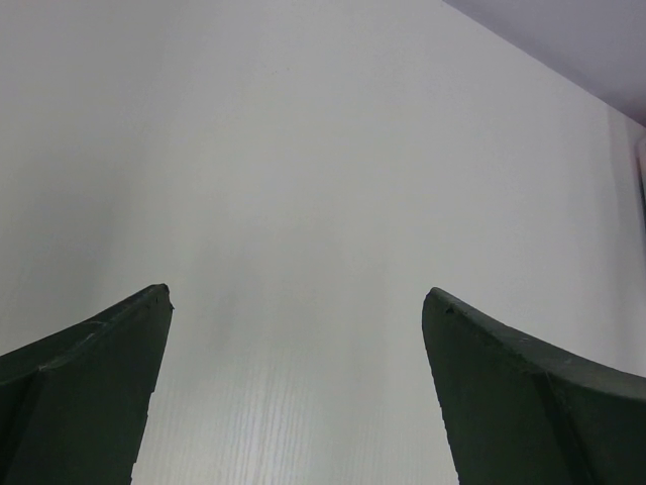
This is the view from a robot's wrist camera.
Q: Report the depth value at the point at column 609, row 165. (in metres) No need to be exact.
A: 0.66 m.
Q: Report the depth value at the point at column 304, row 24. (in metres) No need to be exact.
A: 0.44 m.
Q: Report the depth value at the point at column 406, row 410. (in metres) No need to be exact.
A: 0.38 m.
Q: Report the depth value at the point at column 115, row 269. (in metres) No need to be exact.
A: 0.29 m.
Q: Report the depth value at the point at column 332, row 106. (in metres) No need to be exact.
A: 0.43 m.
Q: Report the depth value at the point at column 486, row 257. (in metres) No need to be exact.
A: 0.48 m.
